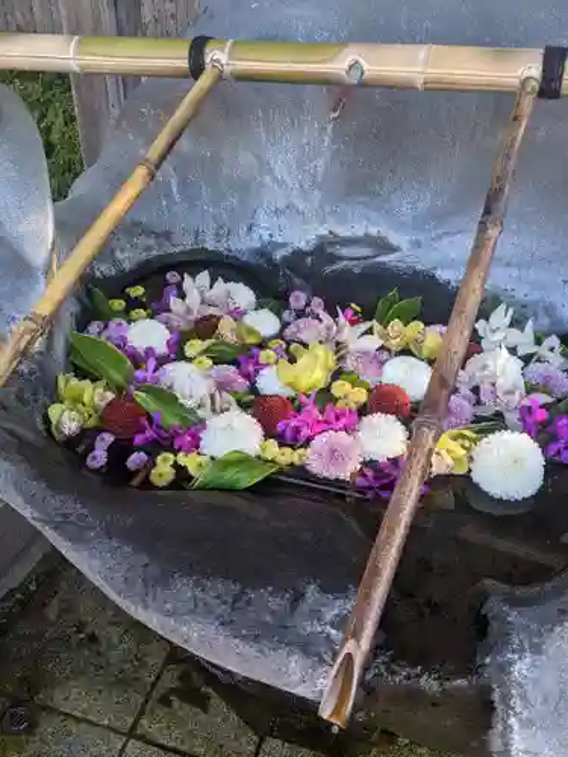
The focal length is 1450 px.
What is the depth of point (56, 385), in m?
1.739
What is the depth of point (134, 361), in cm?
184.4
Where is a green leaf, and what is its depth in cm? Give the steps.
Position in the image: (234, 473)
Edges: (193, 483), (276, 465)
Size in pixels = sqrt((276 - 193)**2 + (483 - 465)**2) = 85 px
Actual size ~ 9.7 cm
Depth = focal length * actual size / size in pixels = 1450 * 9.7 / 85 = 165.5 cm
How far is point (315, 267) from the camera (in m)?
2.060
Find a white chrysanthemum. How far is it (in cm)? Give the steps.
Position in the image: (508, 465)
Edges: (471, 456), (543, 474)
Size in pixels = sqrt((543 - 471)**2 + (474 - 456)**2) = 74 px
Actual size ~ 8.4 cm
Depth = focal length * actual size / size in pixels = 1450 * 8.4 / 74 = 164.6 cm
